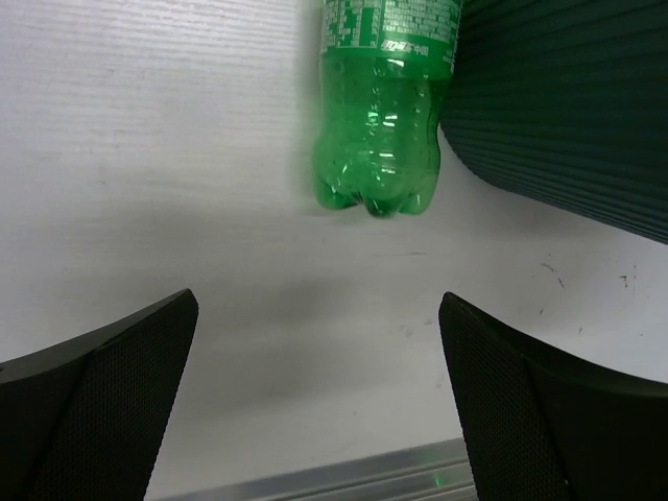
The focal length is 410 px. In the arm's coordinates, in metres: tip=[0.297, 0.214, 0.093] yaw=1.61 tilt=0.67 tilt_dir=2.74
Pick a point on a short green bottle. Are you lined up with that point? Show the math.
Short green bottle: pixel (381, 137)
Spot straight below the gripper: (276, 246)
Gap right in the picture ≈ 0.037 m
Gap up in the picture ≈ 0.058 m
Picture right, in the arm's axes = (cos(yaw), sin(yaw)) = (cos(1.61), sin(1.61)) = (-0.039, 0.999)
Picture up, in the arm's axes = (-sin(yaw), cos(yaw)) = (-0.999, -0.039)
Move = gap right × picture right + gap up × picture up = 0.037 × (-0.039, 0.999) + 0.058 × (-0.999, -0.039) = (-0.059, 0.035) m
Goal = tip + move = (0.297, 0.214) + (-0.059, 0.035) = (0.238, 0.249) m
Length of the move = √((-0.059)² + 0.035²) = 0.069 m
Lined up (within 0.02 m)? 0.069 ≥ 0.02, so no
